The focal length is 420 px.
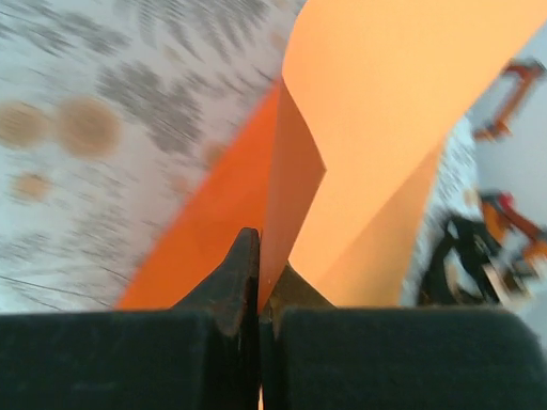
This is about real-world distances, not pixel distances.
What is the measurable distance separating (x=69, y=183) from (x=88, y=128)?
0.128 ft

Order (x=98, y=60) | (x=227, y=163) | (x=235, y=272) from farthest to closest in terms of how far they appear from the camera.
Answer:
(x=227, y=163)
(x=98, y=60)
(x=235, y=272)

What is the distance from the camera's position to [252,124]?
368mm

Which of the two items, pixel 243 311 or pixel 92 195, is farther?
pixel 92 195

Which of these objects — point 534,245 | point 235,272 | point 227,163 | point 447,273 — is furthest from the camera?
point 534,245

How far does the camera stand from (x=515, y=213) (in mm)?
713

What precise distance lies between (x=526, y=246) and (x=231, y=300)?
0.746m

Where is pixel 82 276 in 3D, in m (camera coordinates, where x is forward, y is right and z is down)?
(0.260, -0.120, 0.045)

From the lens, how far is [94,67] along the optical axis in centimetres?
27.7

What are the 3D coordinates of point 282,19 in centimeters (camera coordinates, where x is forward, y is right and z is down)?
(41.1, 0.9, -18.6)

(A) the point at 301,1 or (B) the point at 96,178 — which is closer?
(B) the point at 96,178

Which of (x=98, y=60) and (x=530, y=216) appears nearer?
(x=98, y=60)

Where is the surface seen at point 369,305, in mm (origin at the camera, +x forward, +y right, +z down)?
(457, 102, 108)

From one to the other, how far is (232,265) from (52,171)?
195mm

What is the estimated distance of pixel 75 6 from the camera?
0.272 metres

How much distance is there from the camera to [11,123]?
0.239m

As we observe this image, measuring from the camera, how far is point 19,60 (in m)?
0.245

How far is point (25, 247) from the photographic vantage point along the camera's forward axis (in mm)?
239

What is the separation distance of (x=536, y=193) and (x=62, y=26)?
28.25 inches

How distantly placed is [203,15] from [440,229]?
420 millimetres

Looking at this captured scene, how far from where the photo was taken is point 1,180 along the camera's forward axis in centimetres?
23.3

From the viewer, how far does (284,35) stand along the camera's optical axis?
410 millimetres

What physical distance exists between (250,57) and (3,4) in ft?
0.646
